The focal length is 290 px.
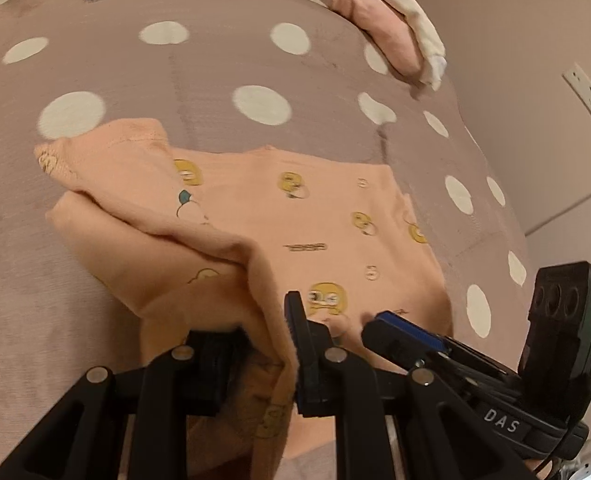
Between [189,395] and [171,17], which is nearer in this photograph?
[189,395]

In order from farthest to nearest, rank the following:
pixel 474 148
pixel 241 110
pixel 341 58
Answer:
pixel 474 148 → pixel 341 58 → pixel 241 110

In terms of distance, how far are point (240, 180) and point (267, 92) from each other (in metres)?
0.152

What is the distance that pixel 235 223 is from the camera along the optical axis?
0.632 feet

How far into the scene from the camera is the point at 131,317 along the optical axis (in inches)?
5.76

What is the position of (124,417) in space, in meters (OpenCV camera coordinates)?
(-0.048, 0.054, 0.061)

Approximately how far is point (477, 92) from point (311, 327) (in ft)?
3.834

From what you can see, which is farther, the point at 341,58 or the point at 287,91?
the point at 341,58

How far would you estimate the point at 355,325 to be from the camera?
201 millimetres

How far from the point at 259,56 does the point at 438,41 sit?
36.2 centimetres

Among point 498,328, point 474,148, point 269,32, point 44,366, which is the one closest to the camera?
point 44,366

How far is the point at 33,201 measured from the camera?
140 millimetres

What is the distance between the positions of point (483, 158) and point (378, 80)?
0.331 metres

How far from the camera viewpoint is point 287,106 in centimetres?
30.1

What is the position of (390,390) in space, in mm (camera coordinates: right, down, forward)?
(29, 43, 72)

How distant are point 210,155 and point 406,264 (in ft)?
0.616

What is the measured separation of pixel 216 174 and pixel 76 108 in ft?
0.525

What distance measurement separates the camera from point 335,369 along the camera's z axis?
0.076m

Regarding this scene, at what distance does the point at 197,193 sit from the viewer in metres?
0.191

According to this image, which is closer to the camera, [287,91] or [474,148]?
[287,91]

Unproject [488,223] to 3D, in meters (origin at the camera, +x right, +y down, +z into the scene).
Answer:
(0.330, -0.023, 0.404)

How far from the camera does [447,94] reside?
0.591 m

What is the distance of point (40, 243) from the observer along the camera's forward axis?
0.132m
